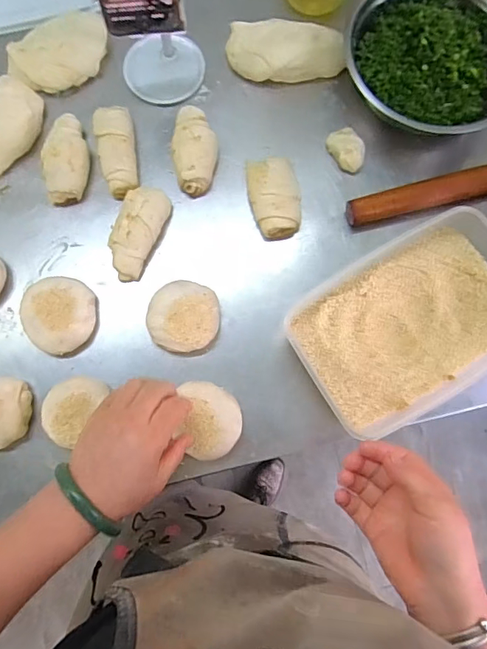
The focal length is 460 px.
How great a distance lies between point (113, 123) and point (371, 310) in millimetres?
355

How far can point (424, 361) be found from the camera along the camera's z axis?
458 mm

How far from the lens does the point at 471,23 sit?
1.699 feet

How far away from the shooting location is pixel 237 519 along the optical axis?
591 mm

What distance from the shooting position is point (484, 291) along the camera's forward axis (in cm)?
46.7

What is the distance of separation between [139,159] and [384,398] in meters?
0.382

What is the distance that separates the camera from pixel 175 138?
1.689 ft

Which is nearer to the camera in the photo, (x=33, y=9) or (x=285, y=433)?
(x=285, y=433)

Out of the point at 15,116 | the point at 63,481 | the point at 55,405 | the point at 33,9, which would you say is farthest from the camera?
the point at 33,9

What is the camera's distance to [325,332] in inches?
17.88

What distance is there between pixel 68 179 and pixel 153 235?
0.114 m

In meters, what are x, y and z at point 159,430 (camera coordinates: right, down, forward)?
(-0.069, 0.087, 0.376)

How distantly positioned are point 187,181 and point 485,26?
392 millimetres

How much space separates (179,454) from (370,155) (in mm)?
397

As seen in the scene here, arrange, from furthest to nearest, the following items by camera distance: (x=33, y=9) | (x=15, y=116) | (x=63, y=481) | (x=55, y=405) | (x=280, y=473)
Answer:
1. (x=280, y=473)
2. (x=33, y=9)
3. (x=15, y=116)
4. (x=55, y=405)
5. (x=63, y=481)

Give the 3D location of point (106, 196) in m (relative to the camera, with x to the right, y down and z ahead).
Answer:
(-0.159, -0.149, 0.530)

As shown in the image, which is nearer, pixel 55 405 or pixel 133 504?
pixel 133 504

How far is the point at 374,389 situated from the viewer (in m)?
0.447

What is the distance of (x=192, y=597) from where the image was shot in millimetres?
278

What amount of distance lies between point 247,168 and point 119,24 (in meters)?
0.191

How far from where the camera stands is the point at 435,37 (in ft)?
1.685

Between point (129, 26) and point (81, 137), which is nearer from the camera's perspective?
point (129, 26)

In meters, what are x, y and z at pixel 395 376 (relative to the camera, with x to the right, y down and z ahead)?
(0.149, 0.051, 0.447)
